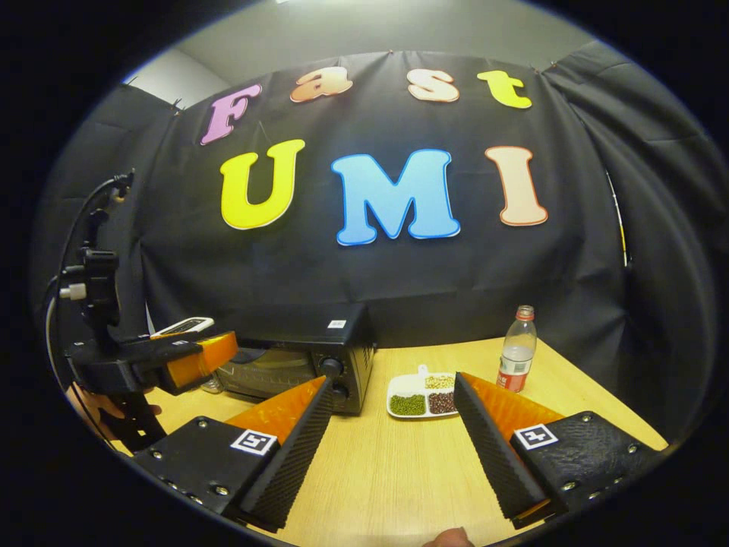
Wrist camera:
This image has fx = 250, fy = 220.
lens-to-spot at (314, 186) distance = 0.667 metres.
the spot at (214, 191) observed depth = 0.707 metres.
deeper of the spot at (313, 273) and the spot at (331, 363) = The spot at (313, 273).
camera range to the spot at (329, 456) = 0.284 metres.
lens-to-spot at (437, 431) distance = 0.319 metres.
